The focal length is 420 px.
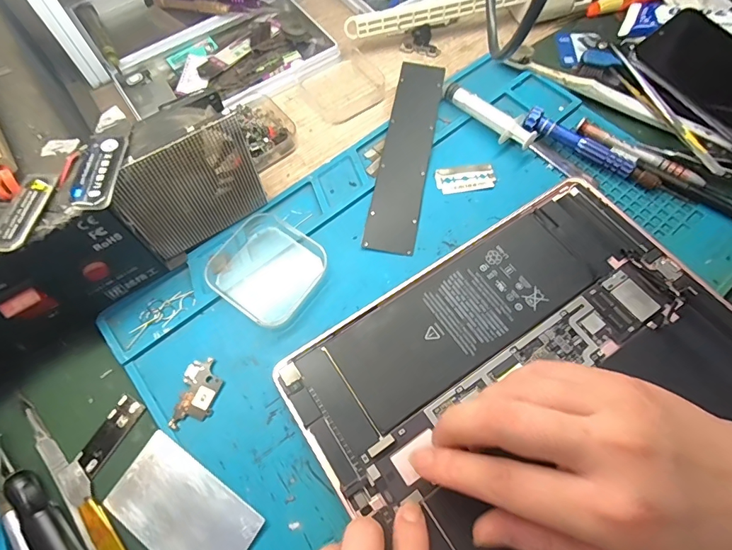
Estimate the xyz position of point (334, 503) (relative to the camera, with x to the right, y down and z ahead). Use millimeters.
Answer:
(-17, 121, 224)

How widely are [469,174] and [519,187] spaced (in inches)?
1.45

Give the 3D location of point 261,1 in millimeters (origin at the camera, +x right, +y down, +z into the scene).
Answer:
(-93, -243, 376)

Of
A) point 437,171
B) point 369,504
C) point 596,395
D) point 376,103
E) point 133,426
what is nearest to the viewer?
point 596,395

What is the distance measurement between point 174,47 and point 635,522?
0.461 meters

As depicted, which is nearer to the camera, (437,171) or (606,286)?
(606,286)

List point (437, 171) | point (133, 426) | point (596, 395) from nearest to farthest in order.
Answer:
point (596, 395) → point (133, 426) → point (437, 171)

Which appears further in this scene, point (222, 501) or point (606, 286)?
point (606, 286)

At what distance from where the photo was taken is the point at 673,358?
24.4 centimetres

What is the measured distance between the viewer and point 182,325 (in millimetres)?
269

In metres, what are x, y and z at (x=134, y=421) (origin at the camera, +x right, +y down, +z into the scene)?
(-0.135, 0.086, 0.248)

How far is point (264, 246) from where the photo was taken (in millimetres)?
288

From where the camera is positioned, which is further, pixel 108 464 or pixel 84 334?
pixel 84 334

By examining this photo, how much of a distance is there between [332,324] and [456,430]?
0.104 meters

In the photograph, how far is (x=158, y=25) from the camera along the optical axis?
1.314 feet

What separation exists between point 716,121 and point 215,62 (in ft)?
1.303

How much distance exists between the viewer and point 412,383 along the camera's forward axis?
9.70 inches

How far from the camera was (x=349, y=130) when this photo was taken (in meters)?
0.343

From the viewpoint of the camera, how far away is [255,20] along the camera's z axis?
395mm

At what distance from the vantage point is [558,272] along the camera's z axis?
0.271 meters

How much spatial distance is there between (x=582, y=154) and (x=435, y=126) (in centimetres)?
11.0

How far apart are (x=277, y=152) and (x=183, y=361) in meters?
0.171

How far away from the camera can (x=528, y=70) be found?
0.348m
